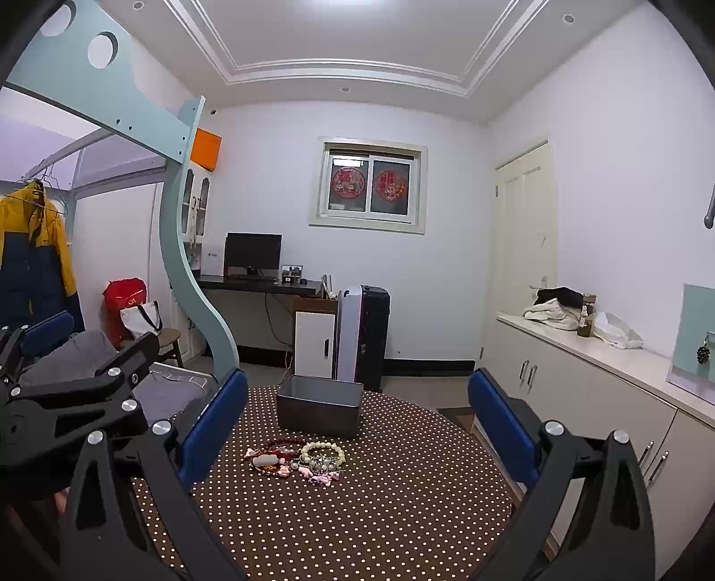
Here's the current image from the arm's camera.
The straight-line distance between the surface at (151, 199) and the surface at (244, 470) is 2.21 meters.
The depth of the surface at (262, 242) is 2.21 meters.
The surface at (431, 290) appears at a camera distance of 2.43 meters.
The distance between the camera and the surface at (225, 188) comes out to 2.24 meters.
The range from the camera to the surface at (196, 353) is 2.22 meters.
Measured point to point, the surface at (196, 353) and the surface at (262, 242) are 1.20 meters apart.
